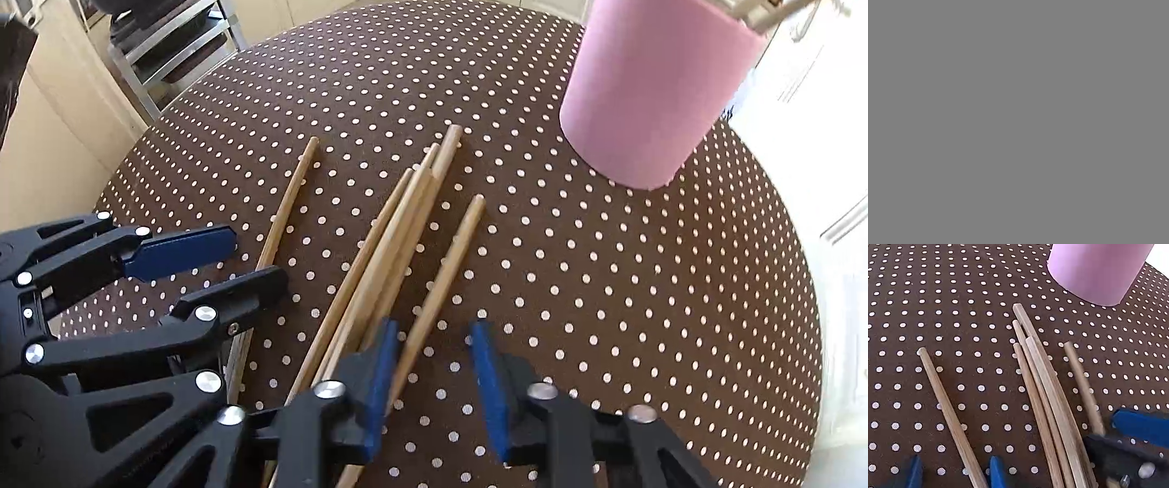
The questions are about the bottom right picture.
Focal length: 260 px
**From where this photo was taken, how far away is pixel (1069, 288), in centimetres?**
21.5 centimetres

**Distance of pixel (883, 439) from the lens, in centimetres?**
11.7 centimetres

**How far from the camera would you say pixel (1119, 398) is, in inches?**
6.7 inches

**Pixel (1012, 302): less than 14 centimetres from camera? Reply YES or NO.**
NO

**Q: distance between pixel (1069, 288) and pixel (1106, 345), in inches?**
2.2 inches

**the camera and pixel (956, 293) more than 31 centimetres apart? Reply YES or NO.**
NO

